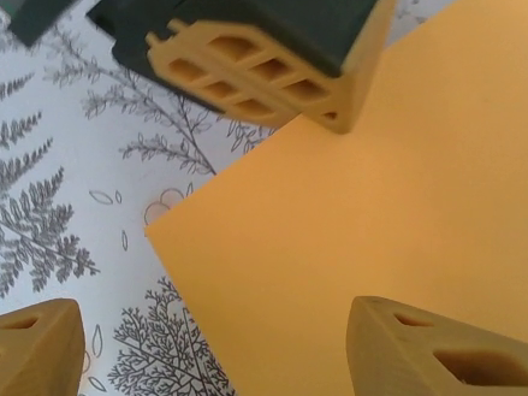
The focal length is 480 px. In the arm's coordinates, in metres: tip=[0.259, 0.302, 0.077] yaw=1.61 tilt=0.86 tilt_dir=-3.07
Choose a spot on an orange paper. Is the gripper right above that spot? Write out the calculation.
Orange paper: at (450, 207)
Where the gripper would land: (219, 327)
Gap right in the image ≈ 0.069 m
Gap up in the image ≈ 0.034 m
Image right, in the arm's axes = (cos(yaw), sin(yaw)) = (cos(1.61), sin(1.61)) = (-0.039, 0.999)
Image up, in the arm's axes = (-sin(yaw), cos(yaw)) = (-0.999, -0.039)
Move = gap right × image right + gap up × image up = 0.069 × (-0.039, 0.999) + 0.034 × (-0.999, -0.039) = (-0.037, 0.068) m
Target = tip + move = (0.259, 0.302) + (-0.037, 0.068) = (0.222, 0.370) m
Length of the move = √((-0.037)² + 0.068²) = 0.077 m
Lined up (within 0.02 m)? 0.077 ≥ 0.02, so no
